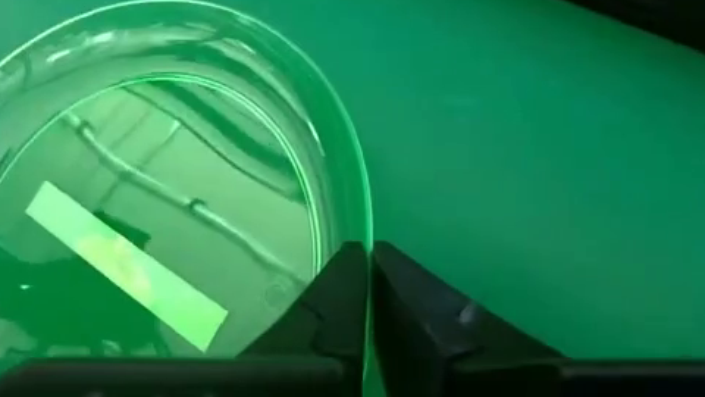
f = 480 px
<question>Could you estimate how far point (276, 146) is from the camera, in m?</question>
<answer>about 0.129 metres</answer>
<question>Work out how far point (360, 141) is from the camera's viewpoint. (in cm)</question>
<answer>about 12.4 centimetres</answer>
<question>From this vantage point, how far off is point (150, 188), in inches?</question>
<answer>about 5.2 inches</answer>
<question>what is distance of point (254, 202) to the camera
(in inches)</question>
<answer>about 5.0 inches</answer>
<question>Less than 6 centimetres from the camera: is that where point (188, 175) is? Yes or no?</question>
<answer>no</answer>
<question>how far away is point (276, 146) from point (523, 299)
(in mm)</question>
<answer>about 71 millimetres</answer>
